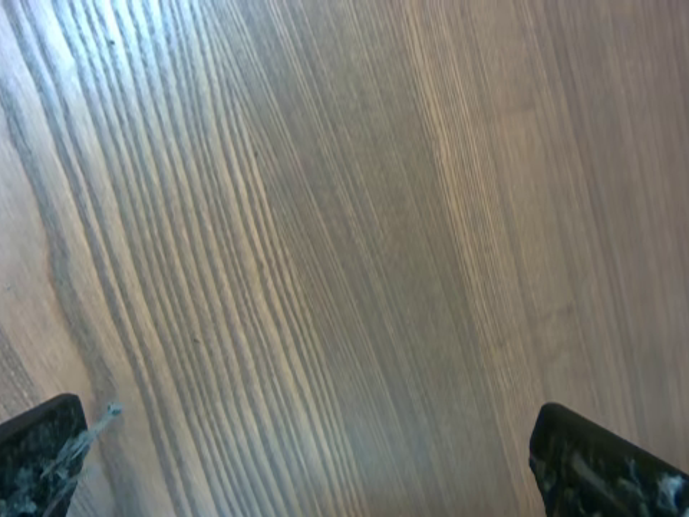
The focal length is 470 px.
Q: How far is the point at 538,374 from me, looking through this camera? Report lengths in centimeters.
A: 38.6
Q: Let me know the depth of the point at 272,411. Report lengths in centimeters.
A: 28.5
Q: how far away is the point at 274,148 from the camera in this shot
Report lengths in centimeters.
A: 26.9
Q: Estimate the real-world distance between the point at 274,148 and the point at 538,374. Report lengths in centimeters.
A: 27.8
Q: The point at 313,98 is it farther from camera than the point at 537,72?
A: no
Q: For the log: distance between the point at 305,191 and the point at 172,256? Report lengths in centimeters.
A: 8.6
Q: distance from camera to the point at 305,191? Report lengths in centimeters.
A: 28.0
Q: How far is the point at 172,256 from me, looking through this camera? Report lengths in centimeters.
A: 24.9
